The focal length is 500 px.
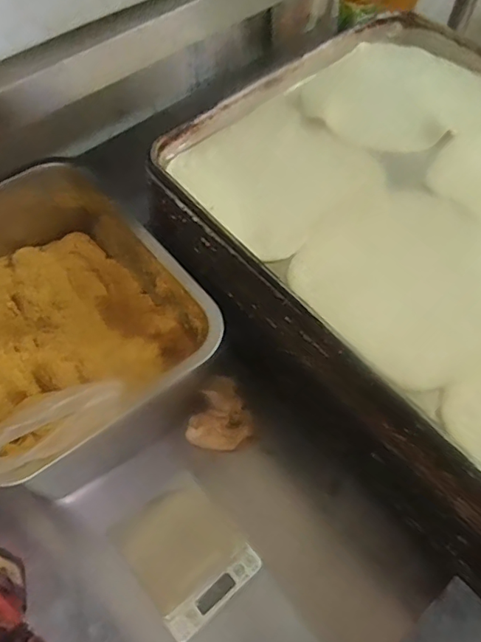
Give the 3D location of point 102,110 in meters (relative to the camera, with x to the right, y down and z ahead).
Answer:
(-0.232, -0.350, 0.822)

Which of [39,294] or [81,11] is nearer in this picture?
[81,11]

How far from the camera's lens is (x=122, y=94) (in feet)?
2.714

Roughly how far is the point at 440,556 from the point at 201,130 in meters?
0.510

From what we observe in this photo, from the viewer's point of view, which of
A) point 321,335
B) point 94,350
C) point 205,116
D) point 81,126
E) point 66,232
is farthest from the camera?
point 81,126

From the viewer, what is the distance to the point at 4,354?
1.609ft

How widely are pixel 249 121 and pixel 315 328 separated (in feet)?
0.967

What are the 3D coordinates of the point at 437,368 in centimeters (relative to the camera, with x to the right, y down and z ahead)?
(16.3, 4.0, 43.4)

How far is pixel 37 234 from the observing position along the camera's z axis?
2.129 feet

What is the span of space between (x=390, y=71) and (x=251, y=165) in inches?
8.52

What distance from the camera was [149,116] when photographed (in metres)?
0.944

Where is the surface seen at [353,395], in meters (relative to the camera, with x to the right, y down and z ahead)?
(0.096, 0.065, 0.441)

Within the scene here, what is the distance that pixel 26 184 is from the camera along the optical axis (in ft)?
1.928

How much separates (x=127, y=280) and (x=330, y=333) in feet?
0.980

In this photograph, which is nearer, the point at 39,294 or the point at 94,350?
the point at 94,350

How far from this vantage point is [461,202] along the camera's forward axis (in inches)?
20.92

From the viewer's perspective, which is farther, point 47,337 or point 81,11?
point 47,337

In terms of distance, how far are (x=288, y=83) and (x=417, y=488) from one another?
478 mm

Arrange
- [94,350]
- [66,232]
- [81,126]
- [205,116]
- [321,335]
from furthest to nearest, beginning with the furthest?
[81,126] > [66,232] > [205,116] > [94,350] > [321,335]

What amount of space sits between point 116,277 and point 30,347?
16.1 cm

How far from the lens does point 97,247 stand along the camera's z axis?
653mm

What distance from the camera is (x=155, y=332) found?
55.7cm

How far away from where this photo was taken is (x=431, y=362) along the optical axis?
1.437ft
